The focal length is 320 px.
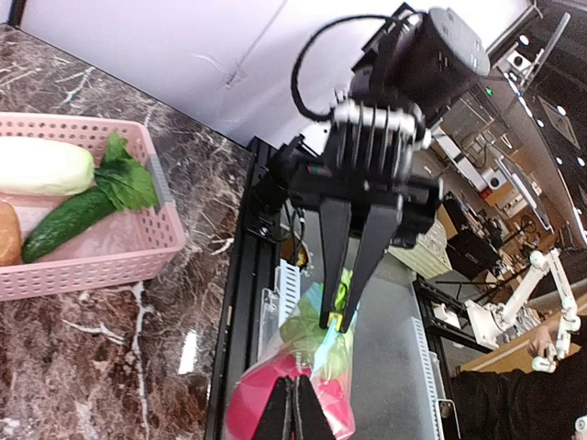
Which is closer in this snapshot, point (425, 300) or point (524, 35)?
point (524, 35)

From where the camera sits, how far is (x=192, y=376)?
1.035ft

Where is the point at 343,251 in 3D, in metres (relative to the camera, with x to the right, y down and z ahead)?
(0.034, 0.018, 0.182)

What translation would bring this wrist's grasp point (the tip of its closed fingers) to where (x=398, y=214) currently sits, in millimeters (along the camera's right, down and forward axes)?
(63, -58, 83)

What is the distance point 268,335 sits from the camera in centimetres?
41.2

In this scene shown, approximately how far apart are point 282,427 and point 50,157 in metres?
0.354

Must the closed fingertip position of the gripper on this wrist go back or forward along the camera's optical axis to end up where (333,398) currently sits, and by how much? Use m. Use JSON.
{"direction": "forward", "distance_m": 0.060}

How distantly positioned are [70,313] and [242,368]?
215mm

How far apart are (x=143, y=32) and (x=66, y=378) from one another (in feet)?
2.180

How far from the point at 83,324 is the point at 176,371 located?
115 millimetres

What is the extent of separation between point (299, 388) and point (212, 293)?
0.343 meters

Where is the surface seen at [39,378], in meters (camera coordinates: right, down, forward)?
(-0.234, 0.150, 0.210)

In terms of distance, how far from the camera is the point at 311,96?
2.211 ft

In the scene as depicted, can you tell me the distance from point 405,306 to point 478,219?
3416mm

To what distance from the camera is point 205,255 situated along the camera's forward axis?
43.8cm

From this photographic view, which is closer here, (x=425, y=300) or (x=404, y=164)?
(x=404, y=164)

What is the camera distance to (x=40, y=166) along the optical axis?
0.871ft

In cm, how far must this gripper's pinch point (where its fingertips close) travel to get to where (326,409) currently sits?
7.3

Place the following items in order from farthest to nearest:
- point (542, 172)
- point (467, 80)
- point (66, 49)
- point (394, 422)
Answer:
point (542, 172) → point (66, 49) → point (394, 422) → point (467, 80)

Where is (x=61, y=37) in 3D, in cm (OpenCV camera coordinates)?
(-54.3, -44.7, 53.7)

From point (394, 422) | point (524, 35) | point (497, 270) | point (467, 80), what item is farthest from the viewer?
point (497, 270)

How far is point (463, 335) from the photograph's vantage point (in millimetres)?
738

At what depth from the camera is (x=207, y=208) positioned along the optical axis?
498 mm

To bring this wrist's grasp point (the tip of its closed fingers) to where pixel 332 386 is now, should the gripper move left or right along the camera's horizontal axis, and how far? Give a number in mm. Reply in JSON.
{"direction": "right", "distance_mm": 24}

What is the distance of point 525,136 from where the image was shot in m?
3.772

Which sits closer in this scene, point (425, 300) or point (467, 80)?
point (467, 80)

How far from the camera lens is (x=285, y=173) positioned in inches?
20.07
